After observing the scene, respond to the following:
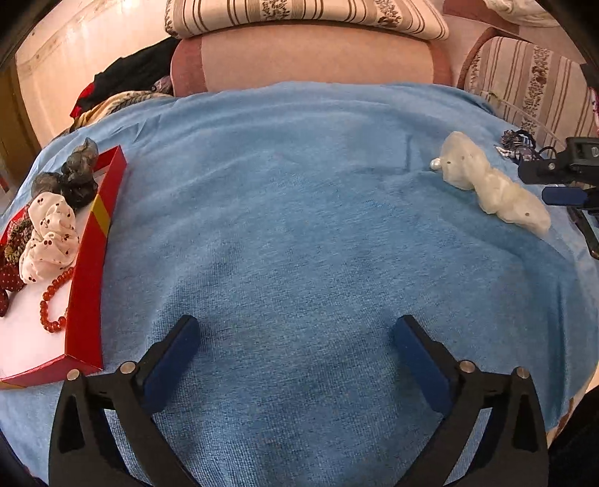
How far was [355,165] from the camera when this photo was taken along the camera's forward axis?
0.641ft

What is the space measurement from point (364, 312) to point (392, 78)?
0.639m

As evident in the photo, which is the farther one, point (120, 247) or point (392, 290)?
point (120, 247)

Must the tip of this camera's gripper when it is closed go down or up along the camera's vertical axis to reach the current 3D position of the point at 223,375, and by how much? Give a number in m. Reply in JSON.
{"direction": "down", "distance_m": 0.024}

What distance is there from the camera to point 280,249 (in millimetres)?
140

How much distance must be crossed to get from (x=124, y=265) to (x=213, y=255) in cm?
7.3

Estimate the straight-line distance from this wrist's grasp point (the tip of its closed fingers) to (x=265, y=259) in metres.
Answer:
0.036

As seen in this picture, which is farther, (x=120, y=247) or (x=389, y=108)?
(x=389, y=108)

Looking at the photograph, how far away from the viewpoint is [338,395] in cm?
8.8

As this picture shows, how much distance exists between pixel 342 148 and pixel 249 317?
0.180 m

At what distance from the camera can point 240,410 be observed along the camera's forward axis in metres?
0.083

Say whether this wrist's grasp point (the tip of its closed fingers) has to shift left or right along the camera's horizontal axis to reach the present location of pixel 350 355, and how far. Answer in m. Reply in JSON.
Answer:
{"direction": "right", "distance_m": 0.025}

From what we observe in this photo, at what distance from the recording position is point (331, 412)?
83 mm

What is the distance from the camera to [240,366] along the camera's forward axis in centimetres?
9.6

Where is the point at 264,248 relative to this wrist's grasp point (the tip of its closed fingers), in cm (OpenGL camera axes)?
(-2.1, 3.6, -1.0)

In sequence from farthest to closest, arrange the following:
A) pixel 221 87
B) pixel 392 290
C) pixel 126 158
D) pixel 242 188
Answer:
1. pixel 221 87
2. pixel 126 158
3. pixel 242 188
4. pixel 392 290

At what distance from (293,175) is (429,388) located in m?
0.173

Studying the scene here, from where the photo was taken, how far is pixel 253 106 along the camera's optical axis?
28.4 cm

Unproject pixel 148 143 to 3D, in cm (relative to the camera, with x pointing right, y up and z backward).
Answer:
(-21.4, 15.5, -25.3)

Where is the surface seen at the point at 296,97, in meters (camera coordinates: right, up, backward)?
(-0.002, 0.237, -0.298)

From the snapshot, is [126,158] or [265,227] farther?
[126,158]

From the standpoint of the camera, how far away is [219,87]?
0.431 meters

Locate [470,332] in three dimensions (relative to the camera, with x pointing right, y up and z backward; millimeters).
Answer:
(99, -47, -99)

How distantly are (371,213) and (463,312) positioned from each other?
0.307ft

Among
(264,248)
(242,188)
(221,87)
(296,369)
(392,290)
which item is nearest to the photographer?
(296,369)

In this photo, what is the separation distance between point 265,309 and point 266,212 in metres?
0.073

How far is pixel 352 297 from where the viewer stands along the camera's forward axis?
119 mm
